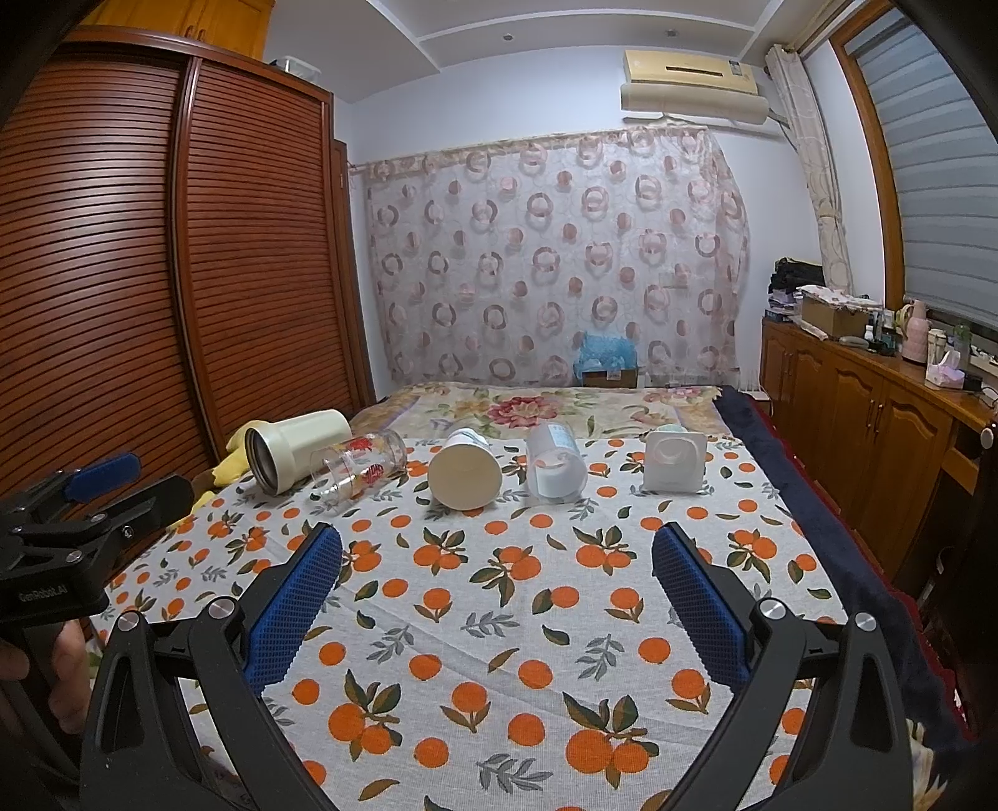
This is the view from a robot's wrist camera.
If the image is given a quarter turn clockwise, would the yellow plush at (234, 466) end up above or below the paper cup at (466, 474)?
Above.
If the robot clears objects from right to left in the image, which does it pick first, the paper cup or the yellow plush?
The paper cup.
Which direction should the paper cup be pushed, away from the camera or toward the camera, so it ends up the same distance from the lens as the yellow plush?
Away from the camera.
